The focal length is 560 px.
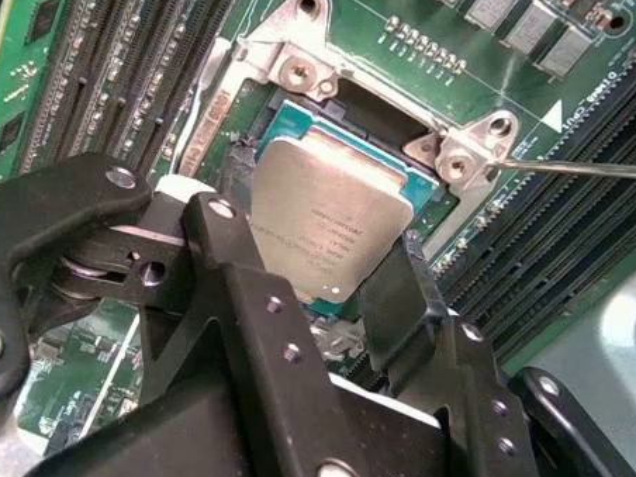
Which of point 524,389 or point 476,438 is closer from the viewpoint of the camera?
point 476,438

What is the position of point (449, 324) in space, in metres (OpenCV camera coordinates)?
(0.028, 0.018, 0.120)

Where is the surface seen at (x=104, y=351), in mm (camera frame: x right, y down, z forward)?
(-74, 39, 187)

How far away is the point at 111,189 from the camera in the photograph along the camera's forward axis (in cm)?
9.7

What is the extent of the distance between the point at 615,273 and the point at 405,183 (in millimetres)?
72

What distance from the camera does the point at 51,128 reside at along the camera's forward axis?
0.14m

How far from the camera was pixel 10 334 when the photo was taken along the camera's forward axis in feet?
0.20

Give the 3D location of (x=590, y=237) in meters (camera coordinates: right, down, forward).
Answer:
(0.075, 0.000, 0.160)

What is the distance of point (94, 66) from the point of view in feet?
0.43

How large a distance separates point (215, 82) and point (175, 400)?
3.53 inches

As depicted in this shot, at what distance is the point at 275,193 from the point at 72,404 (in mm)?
124

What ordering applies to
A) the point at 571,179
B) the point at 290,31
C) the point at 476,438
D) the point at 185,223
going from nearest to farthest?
1. the point at 476,438
2. the point at 185,223
3. the point at 290,31
4. the point at 571,179

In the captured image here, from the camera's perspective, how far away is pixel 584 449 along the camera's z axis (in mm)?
103

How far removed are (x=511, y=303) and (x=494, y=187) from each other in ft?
0.13

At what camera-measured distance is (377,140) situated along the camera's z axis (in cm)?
14.3

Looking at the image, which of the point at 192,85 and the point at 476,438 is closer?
the point at 476,438

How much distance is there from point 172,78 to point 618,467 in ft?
0.41

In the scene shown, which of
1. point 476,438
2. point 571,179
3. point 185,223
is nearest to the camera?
point 476,438

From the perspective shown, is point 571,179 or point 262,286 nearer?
point 262,286

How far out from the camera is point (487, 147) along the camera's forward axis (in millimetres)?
146

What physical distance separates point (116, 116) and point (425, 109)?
78 mm

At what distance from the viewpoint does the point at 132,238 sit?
9.9cm

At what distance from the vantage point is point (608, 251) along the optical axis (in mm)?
163
